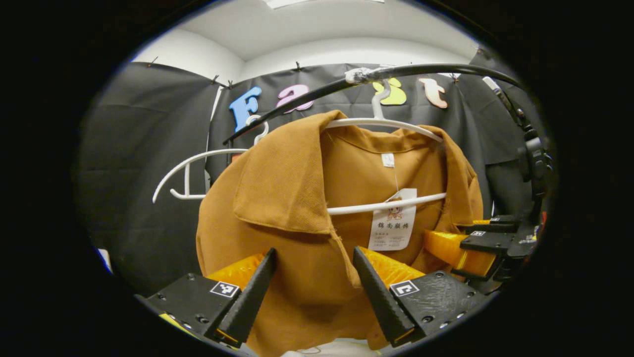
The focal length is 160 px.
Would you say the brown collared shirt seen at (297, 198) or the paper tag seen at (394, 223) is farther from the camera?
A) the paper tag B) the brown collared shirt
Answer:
A)
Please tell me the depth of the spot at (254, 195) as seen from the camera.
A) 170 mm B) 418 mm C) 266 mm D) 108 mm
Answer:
D)
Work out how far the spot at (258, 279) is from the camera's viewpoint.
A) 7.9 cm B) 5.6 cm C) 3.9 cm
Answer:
A)
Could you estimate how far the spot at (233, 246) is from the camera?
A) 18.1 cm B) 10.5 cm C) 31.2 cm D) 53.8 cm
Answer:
B)
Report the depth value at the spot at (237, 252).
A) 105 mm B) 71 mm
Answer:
A)
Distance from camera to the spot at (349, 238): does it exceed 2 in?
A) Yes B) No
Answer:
A)
